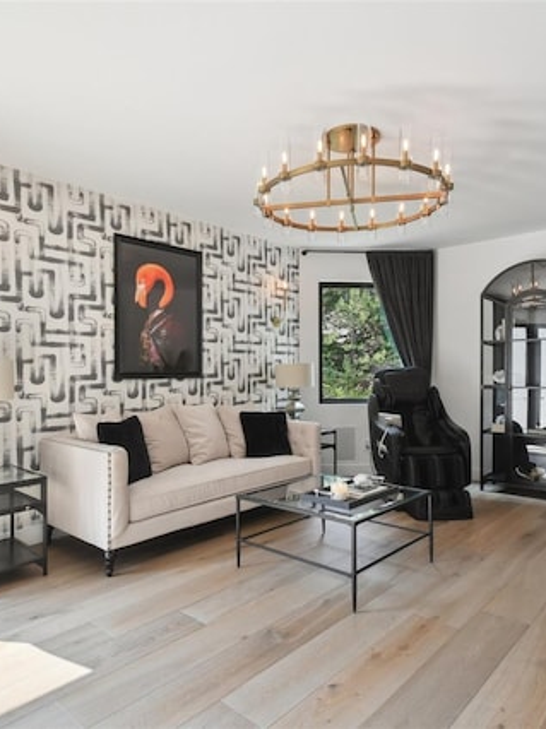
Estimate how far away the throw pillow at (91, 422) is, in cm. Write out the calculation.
Opposite edges: (72, 414), (123, 417)
Real size ≈ 33.0 cm
Apparent size = √((123 - 72)² + (417 - 414)²) = 51 px
Focal length ≈ 530 px
Distance = focal length · real size / apparent size = 530 · 33.0 / 51 = 342.9 cm
